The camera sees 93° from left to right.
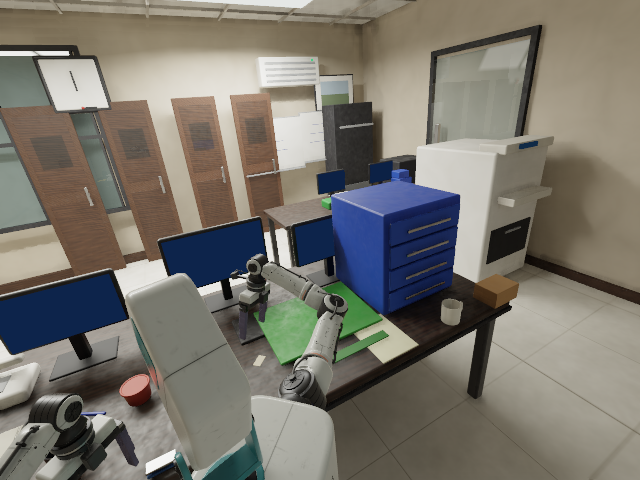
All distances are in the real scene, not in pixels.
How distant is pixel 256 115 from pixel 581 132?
362.7 cm

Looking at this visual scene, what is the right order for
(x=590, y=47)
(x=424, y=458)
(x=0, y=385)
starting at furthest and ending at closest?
1. (x=590, y=47)
2. (x=424, y=458)
3. (x=0, y=385)

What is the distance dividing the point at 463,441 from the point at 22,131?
4.74 metres

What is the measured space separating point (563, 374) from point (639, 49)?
245.0cm

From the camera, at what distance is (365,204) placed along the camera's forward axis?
4.984 ft

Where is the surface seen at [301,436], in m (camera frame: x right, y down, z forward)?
(-0.032, 0.341, 0.529)

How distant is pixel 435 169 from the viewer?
10.052 ft

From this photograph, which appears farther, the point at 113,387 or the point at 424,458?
the point at 424,458

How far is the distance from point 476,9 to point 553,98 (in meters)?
1.30

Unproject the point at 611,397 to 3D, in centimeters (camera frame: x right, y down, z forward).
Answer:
(177.1, 95.7, 185.1)

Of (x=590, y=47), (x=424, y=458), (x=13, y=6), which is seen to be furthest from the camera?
(x=13, y=6)

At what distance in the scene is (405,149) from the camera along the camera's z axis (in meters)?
4.63

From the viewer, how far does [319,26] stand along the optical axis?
4479 mm

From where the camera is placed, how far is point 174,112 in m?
3.77

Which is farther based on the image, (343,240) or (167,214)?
(167,214)

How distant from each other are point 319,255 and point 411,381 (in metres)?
1.09

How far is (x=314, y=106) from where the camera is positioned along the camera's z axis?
482.6 centimetres

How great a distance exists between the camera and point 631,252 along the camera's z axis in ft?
8.56

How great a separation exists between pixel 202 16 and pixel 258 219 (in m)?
3.52

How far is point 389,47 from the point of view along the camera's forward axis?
14.452ft

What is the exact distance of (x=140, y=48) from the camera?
141.80 inches

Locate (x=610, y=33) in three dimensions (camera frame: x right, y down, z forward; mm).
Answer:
(2274, -1617, 2386)

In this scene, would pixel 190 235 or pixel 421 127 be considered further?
pixel 421 127
